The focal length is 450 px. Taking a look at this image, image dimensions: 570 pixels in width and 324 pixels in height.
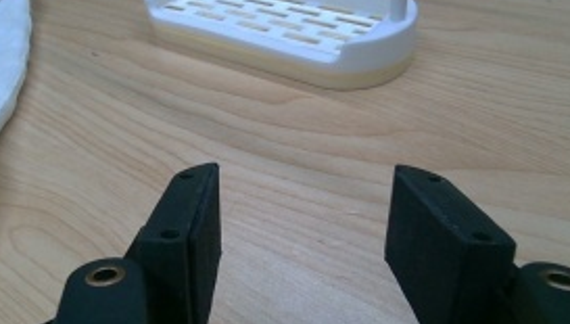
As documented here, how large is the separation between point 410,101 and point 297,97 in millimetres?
53

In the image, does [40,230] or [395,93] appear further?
[395,93]

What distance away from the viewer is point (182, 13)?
269mm

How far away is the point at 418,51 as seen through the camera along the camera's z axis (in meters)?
0.245

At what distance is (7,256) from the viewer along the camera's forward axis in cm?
16.6

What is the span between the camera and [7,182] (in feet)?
0.643

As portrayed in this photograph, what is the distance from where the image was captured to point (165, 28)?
26.7 centimetres

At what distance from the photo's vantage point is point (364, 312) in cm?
13.9

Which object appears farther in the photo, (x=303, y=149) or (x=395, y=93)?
(x=395, y=93)

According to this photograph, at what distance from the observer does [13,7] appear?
12.12 inches

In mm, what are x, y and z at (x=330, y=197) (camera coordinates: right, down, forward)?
(17, 14, 174)

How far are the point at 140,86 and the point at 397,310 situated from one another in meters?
0.176

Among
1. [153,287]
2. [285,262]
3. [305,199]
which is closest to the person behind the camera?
[153,287]

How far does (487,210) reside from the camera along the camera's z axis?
0.537 feet

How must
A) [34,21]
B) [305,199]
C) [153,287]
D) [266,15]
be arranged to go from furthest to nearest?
[34,21], [266,15], [305,199], [153,287]

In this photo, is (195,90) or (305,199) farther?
(195,90)

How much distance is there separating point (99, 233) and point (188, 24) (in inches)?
5.36

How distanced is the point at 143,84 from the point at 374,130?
0.127 m

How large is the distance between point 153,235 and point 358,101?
0.159 meters

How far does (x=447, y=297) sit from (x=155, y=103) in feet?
0.616

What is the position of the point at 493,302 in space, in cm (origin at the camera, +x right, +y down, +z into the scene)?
(3.4, 2.3, 7.4)

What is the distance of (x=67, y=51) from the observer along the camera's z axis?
0.921 feet

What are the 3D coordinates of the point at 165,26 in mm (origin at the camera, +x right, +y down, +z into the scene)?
(-70, -79, 266)
